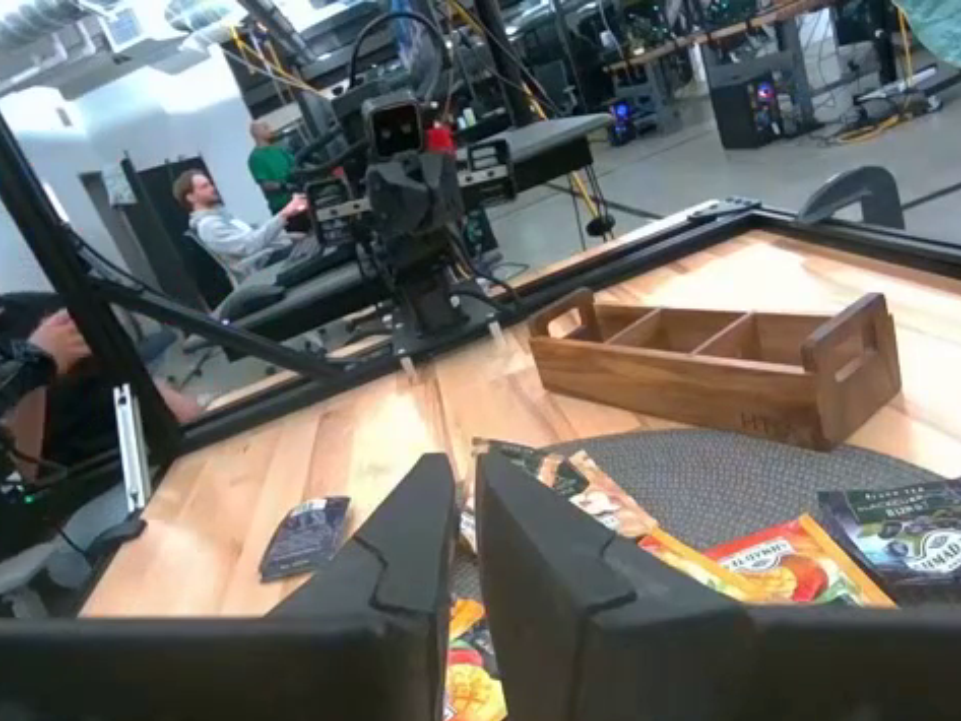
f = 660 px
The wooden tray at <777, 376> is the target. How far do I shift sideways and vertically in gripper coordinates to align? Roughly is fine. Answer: Aligning the claw with the wooden tray at <777, 376> in the tool frame takes 20 centimetres right and 8 centimetres down.
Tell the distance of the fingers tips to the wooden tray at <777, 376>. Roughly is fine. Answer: From the fingertips, the distance to the wooden tray at <777, 376> comes to 32 centimetres.
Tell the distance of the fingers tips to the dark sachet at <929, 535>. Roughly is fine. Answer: From the fingertips, the distance to the dark sachet at <929, 535> comes to 27 centimetres.
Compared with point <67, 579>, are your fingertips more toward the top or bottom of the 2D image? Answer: The fingertips are nearer the top of the 2D image than point <67, 579>.
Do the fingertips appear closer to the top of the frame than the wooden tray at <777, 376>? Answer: No.
